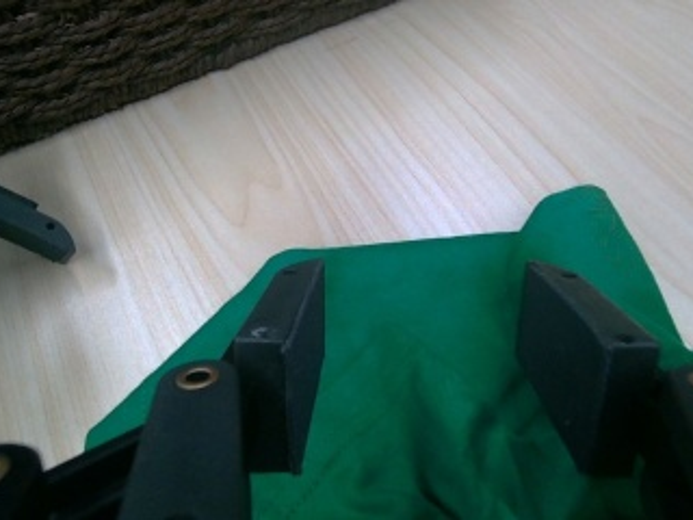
(1) Report the depth value at the spot at 241,135. Answer in mm. Roughly is fine. Format: JSON
Solution: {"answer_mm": 221}
(2) In this image, is the green cloth located at 587,232 over 200 mm away from the camera? Format: JSON
Solution: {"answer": false}
(3) Could you work out the distance between the green cloth located at 587,232 and the spot at 455,176? Answer in mm. Roughly is fine. Format: JSON
Solution: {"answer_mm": 67}
(4) Depth estimate for the spot at 455,176, please. Answer in mm. Roughly is fine. Format: JSON
Solution: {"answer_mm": 202}
(5) What distance separates the spot at 94,128 from the spot at 241,135? Answer in mm. Roughly is fine. Format: JSON
Solution: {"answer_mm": 71}
